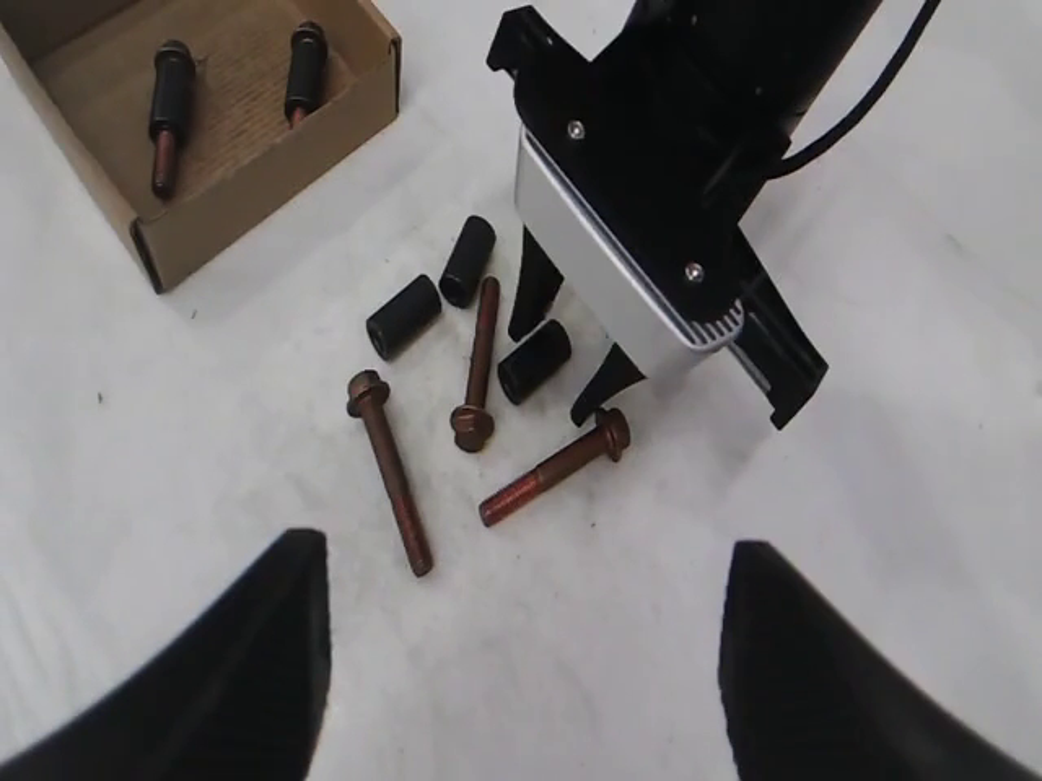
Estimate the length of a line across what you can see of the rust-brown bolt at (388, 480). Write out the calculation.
Physical span ≈ 7.6 cm
Opposite edges: (361, 374), (412, 571)
Apparent span = √((412 - 361)² + (571 - 374)²) = 203 px
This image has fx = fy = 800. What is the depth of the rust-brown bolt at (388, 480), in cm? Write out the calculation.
Distance = focal length · physical span / apparent span = 800 · 7.6 / 203 = 30.0 cm
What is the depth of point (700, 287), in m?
0.203
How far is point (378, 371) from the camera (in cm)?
31.7
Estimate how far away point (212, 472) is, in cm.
29.2
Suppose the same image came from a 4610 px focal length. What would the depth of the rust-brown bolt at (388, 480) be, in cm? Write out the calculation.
Distance = focal length · physical span / apparent span = 4610 · 7.6 / 203 = 172.6 cm
